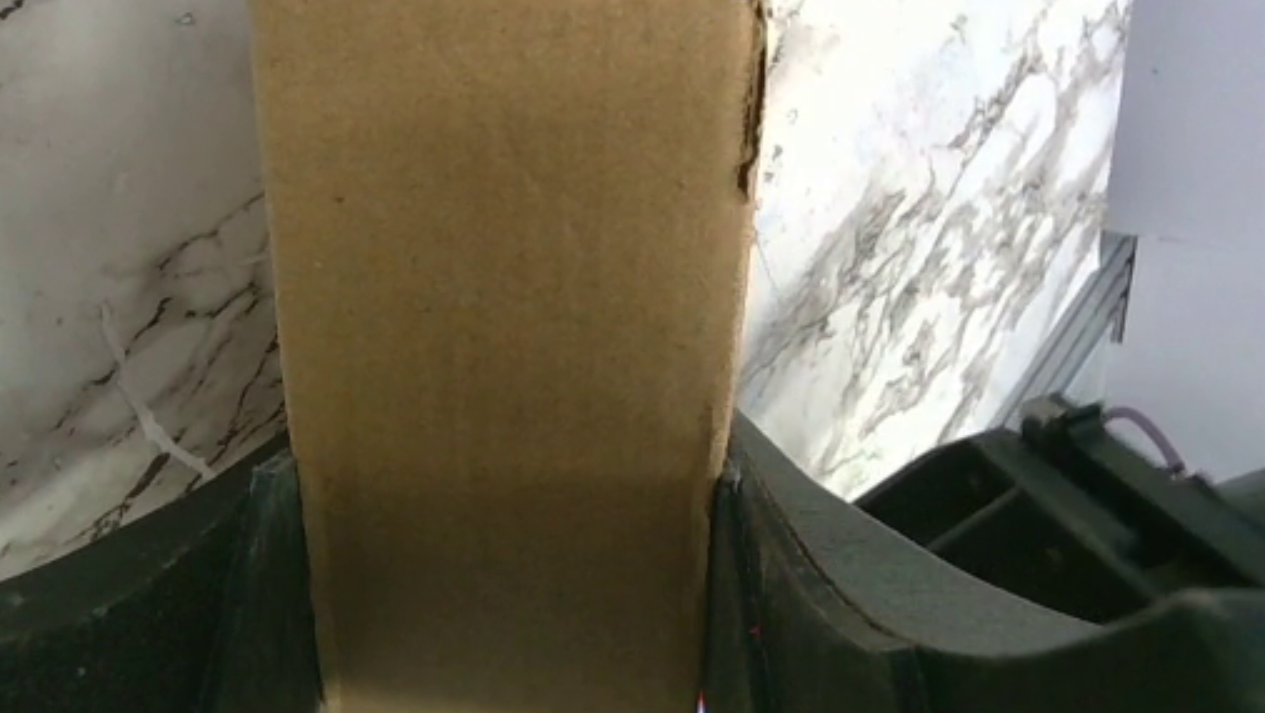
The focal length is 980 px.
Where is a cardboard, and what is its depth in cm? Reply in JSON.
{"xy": [508, 101], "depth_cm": 9.7}
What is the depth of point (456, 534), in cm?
11.5
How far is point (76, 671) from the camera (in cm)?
6.4
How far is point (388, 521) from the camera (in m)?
0.12
